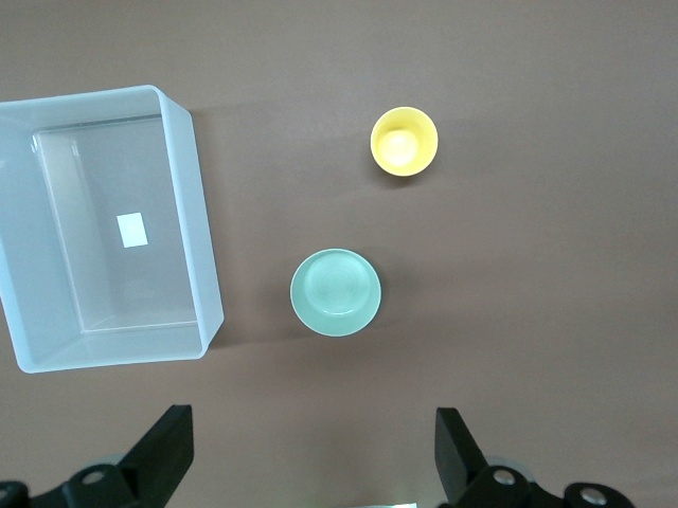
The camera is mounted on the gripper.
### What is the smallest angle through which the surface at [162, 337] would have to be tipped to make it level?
about 86°

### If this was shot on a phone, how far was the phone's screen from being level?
about 12°

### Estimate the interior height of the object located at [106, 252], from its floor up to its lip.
about 12 centimeters

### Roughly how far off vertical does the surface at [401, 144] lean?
about 86°

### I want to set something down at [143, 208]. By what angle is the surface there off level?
about 3°

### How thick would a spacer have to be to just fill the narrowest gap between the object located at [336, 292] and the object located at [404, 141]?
about 12 centimeters

